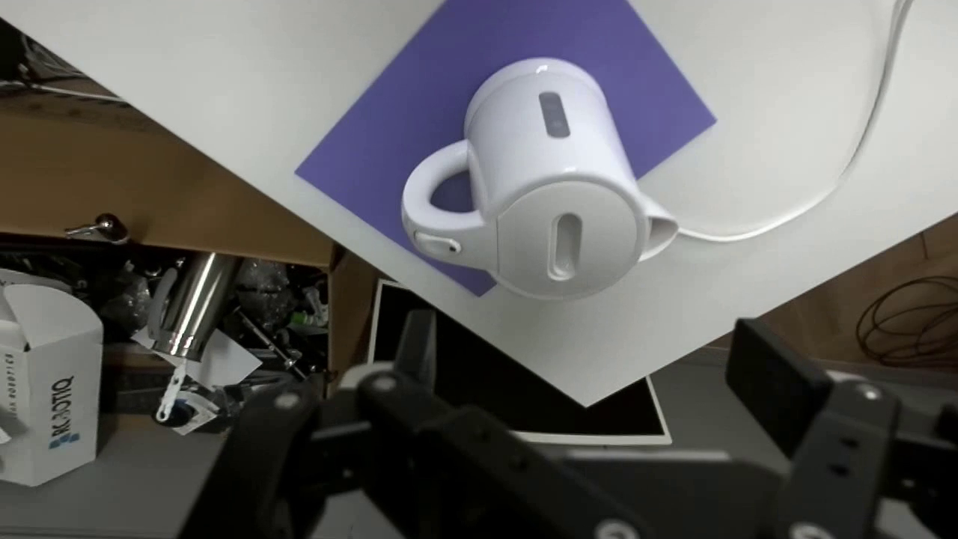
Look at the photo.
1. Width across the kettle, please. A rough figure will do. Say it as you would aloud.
Seventeen centimetres.
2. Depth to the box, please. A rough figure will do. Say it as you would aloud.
Ninety-five centimetres.
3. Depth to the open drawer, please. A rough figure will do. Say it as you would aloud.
One hundred centimetres.
